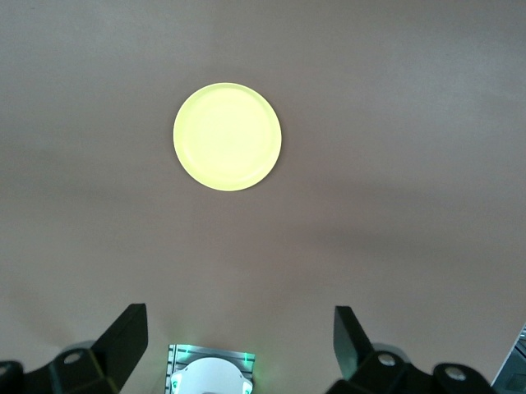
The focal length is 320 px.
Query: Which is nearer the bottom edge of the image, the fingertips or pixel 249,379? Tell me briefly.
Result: Pixel 249,379 is closer to the bottom edge than the fingertips.
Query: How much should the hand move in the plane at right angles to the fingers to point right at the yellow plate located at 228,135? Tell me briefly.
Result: You'd go 2.0 inches left and 4.8 inches up.
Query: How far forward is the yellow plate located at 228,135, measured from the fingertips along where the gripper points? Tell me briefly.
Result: It's 16.3 inches.
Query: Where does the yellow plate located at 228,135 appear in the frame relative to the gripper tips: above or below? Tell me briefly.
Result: The yellow plate located at 228,135 appears above the gripper tips in the frame.
